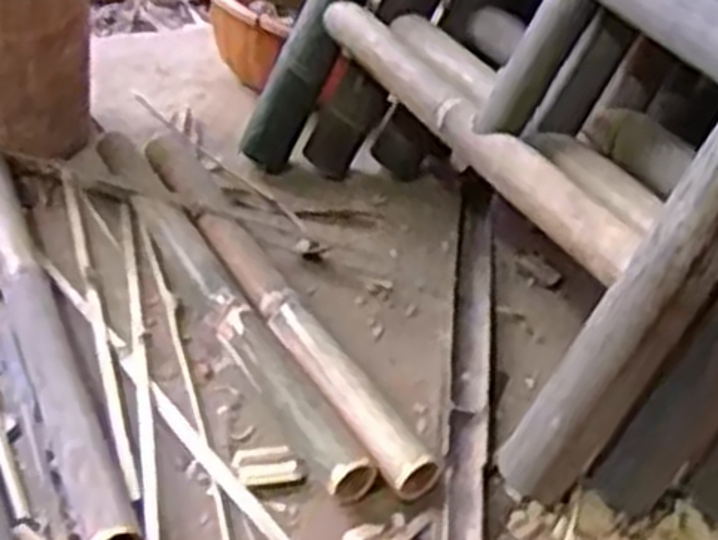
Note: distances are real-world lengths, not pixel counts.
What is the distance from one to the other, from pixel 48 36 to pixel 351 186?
426 millimetres

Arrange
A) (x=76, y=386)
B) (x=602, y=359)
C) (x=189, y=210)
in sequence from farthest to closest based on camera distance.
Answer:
(x=189, y=210) → (x=76, y=386) → (x=602, y=359)

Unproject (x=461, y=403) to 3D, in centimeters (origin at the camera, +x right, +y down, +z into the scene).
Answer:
(10.4, 13.5, 112.5)

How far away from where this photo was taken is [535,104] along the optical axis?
1.131m

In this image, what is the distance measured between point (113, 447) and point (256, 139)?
517mm

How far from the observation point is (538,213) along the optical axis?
107.6cm

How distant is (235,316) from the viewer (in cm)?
117.4

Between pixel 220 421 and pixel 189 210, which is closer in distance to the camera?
pixel 220 421

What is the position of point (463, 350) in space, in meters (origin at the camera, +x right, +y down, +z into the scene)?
(0.113, 0.087, 1.205)

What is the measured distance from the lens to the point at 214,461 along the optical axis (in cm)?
106.4

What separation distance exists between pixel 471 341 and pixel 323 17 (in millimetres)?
439

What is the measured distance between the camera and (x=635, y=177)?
1.208m

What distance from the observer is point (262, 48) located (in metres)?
1.561

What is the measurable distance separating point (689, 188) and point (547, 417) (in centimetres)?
24.6

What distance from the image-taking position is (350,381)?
42.85 inches

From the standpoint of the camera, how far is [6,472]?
1.019m

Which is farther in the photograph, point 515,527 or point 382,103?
point 382,103

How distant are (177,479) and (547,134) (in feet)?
1.684

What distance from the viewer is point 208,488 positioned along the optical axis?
1.032 m

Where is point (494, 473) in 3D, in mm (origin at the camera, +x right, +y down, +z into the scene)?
(129, 195, 1065)

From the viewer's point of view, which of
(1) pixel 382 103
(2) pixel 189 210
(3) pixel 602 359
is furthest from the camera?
(1) pixel 382 103

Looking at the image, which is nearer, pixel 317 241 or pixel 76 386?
pixel 76 386

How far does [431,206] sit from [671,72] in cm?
37.6
